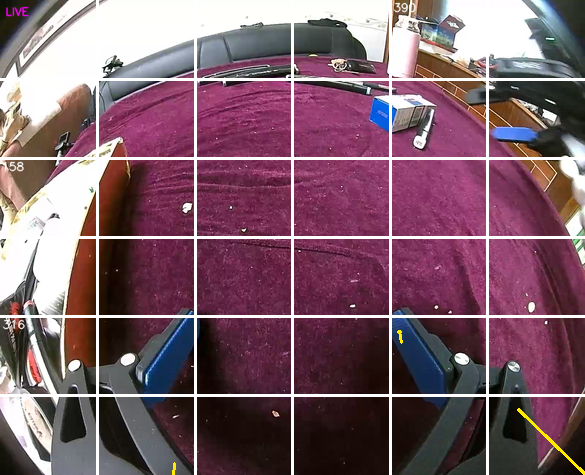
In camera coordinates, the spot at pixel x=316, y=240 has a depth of 138 mm.
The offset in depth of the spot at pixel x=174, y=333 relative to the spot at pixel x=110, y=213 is -56 mm.
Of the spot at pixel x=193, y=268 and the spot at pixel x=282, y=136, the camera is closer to the spot at pixel x=193, y=268.
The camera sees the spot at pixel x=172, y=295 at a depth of 117 mm.
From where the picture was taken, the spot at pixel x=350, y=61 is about 353 mm away.
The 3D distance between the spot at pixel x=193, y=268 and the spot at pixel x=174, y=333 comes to 51 mm.
